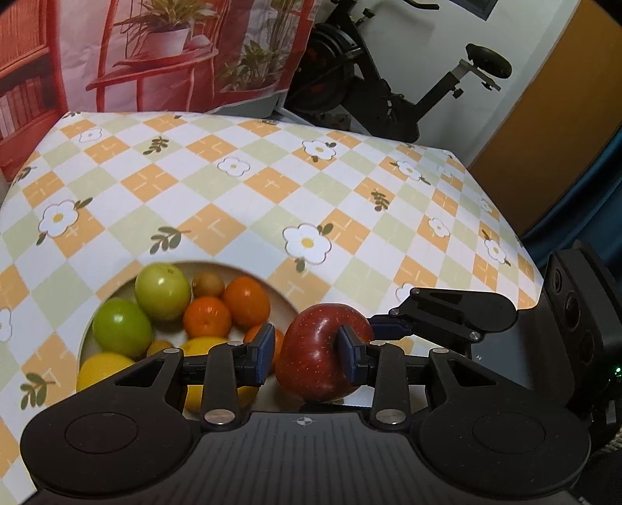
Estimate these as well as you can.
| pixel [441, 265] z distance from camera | 37.6cm. |
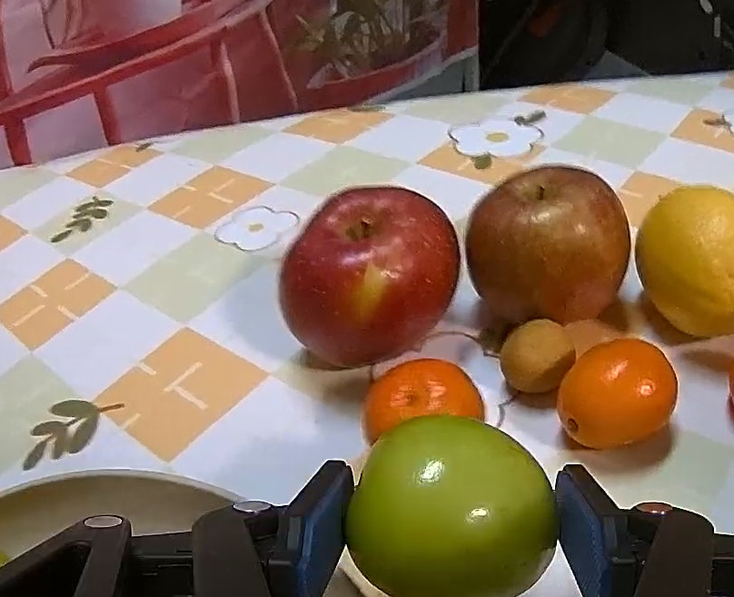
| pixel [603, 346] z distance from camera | 21.4cm. |
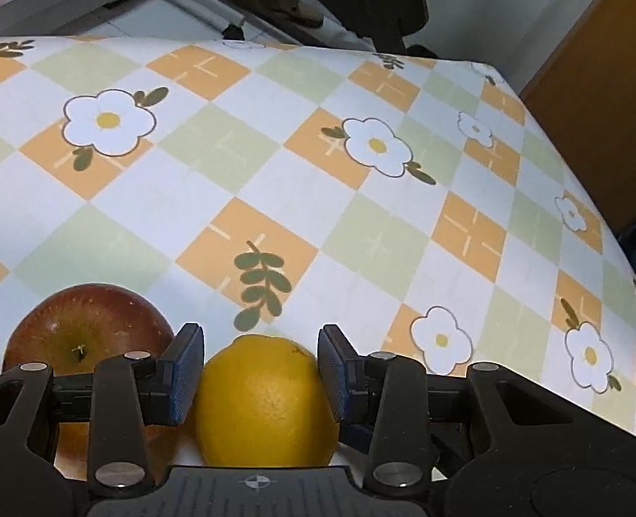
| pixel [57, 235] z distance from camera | 20.1cm. |
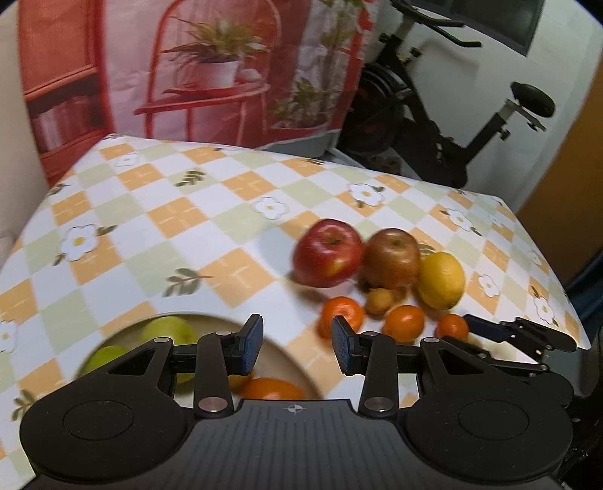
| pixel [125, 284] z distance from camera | 23.4cm. |
